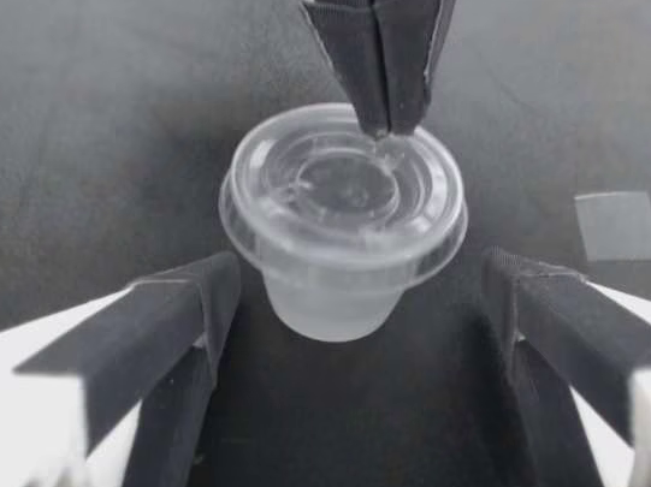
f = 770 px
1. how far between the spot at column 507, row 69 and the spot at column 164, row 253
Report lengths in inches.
Roughly 3.8 inches.
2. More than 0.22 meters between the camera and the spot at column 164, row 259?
No
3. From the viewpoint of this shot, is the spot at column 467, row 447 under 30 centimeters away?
Yes
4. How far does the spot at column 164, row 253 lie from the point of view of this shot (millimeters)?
Its depth is about 168 millimeters.
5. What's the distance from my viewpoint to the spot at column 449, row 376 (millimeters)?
About 156 millimeters.
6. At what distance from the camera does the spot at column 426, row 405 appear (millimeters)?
I'd estimate 153 millimeters.
